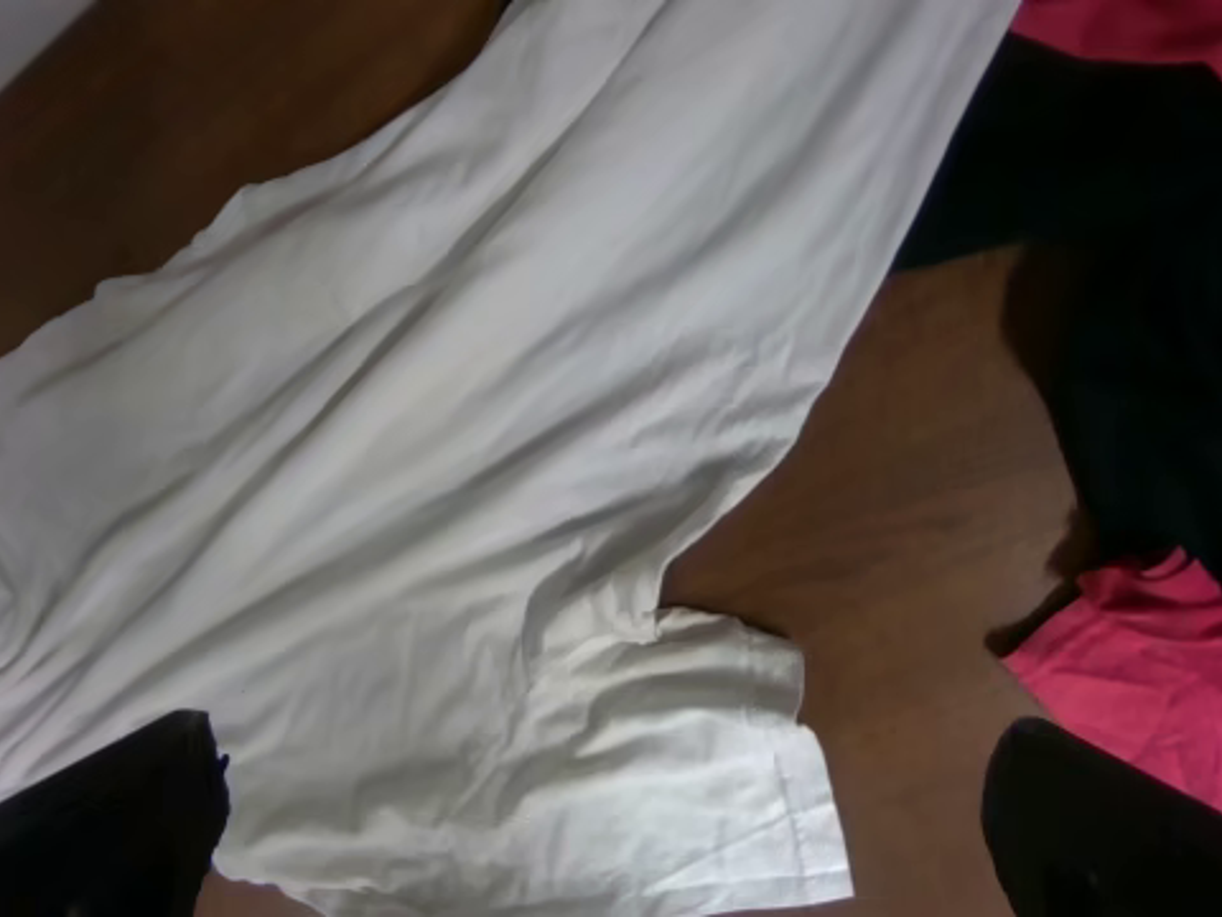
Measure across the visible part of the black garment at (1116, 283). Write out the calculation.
Physical span ≈ 14.6 cm
Edge pixels: (1066, 460), (1178, 68)
Span in the image = sqrt((1178 - 1066)^2 + (460 - 68)^2) = 408 px
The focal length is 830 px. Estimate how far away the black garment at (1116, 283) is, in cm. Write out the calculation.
Depth = focal length * physical span / span in the image = 830 * 14.6 / 408 = 29.7 cm
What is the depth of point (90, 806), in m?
0.071
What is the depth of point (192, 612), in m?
0.450
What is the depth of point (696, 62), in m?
0.337
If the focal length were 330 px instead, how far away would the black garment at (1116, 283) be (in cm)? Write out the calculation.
Depth = focal length * physical span / span in the image = 330 * 14.6 / 408 = 11.8 cm
